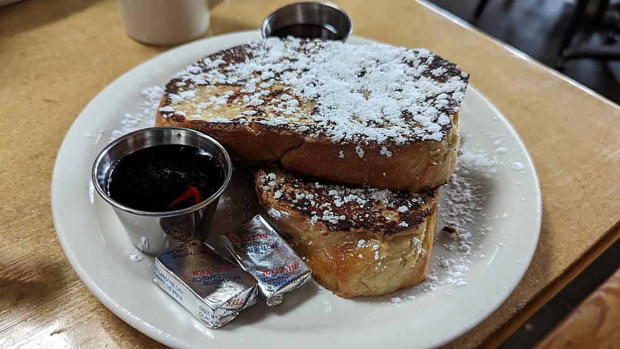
1. From the camera, how far is the french toast slice at pixel column 328, row 108? Use a full sentence.
The image puts the french toast slice at pixel column 328, row 108 at a depth of 31.4 cm.
2. Would a 4 cm slot accommodate the small stainless steel cup at pixel column 161, row 222 widthwise? Reply YES or NO.
NO.
3. Distance of the silver foil wrapper at pixel column 204, row 282 from the lens? Use a full sentence.
From the lens, the silver foil wrapper at pixel column 204, row 282 is about 25.9 cm away.
4. Could you tell me the width of the silver foil wrapper at pixel column 204, row 282? Use a full sentence.
The real-world width of the silver foil wrapper at pixel column 204, row 282 is close to 2.4 cm.
5. The silver foil wrapper at pixel column 204, row 282 length? Use a full sentence.
Taking its longest dimension, the silver foil wrapper at pixel column 204, row 282 measures about 4.0 cm.
6. Need the french toast slice at pixel column 328, row 108's length. Use a full sentence.
At its longest, the french toast slice at pixel column 328, row 108 measures roughly 13.5 cm.
